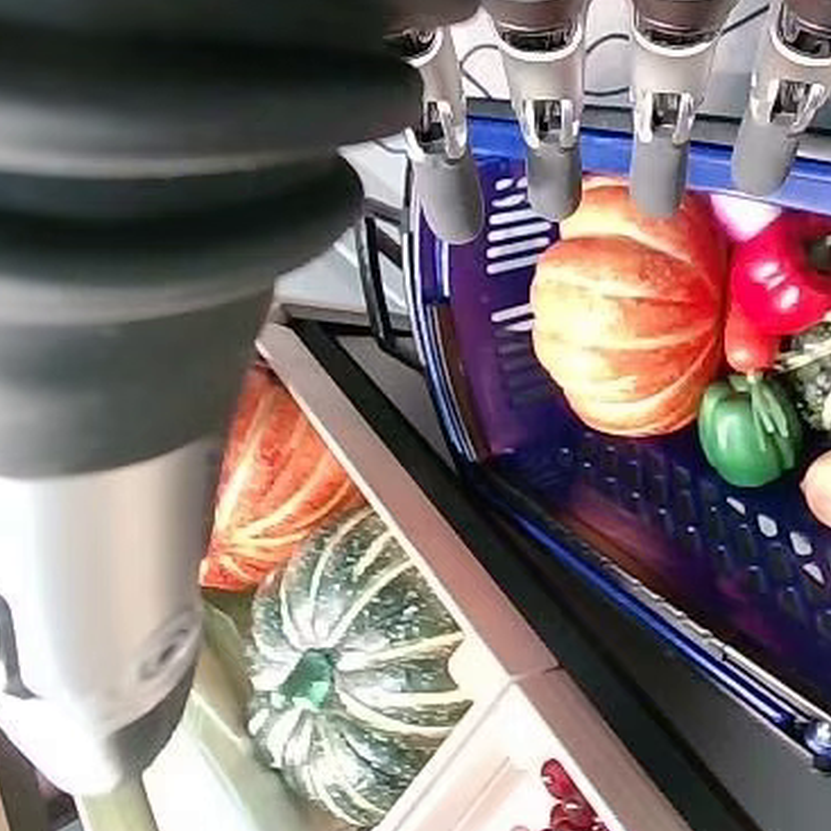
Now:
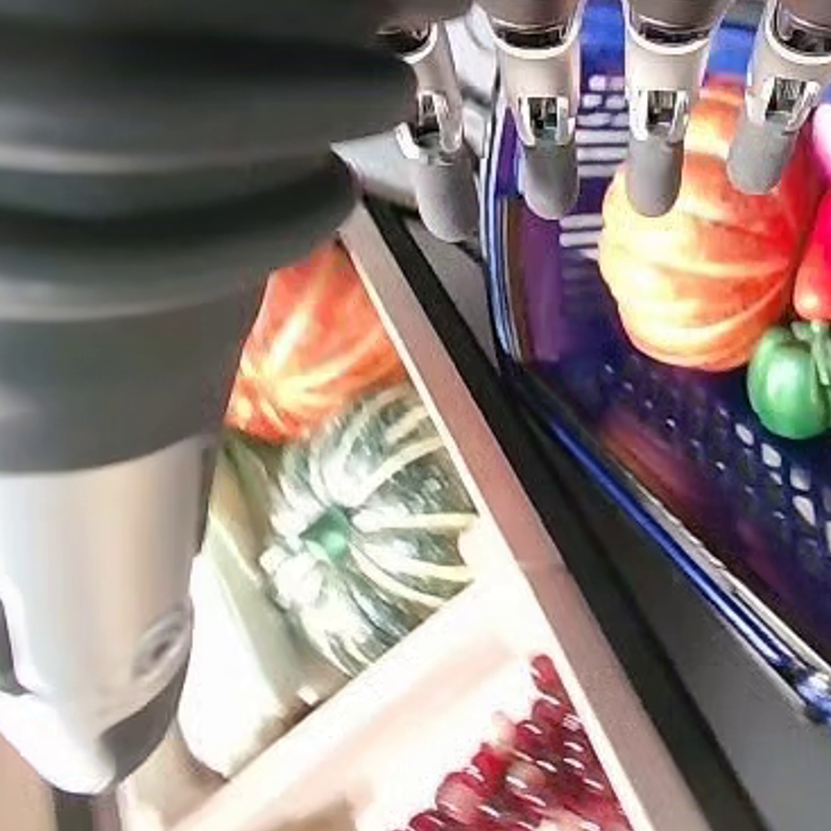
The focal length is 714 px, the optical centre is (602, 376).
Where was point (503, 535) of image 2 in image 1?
[490, 647]
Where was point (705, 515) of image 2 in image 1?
[683, 582]
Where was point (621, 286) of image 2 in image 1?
[561, 371]
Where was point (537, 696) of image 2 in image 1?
[554, 803]
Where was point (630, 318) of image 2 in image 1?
[576, 399]
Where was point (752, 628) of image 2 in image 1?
[750, 690]
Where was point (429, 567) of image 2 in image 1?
[420, 697]
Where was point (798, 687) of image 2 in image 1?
[805, 741]
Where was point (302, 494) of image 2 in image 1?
[277, 646]
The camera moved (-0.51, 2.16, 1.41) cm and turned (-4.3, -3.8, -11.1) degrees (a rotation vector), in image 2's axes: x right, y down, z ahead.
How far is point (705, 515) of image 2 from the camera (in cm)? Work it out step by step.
In image 1: (683, 582)
Lens distortion: small
Without the rotation = (683, 582) rotated by (4.3, 3.8, 11.1) degrees = (693, 543)
Shift in y = 543 - 515 = 28 px
Pixels from centre = 543 - 376 = 167 px
Depth = (focal length * move down - pixels from centre * move ahead) / shift = (714 * 2.16 - 167 * 1.41) / 28 = (1542.24 - 235.47) / 28 = 1306.77 / 28 = 46.7 cm
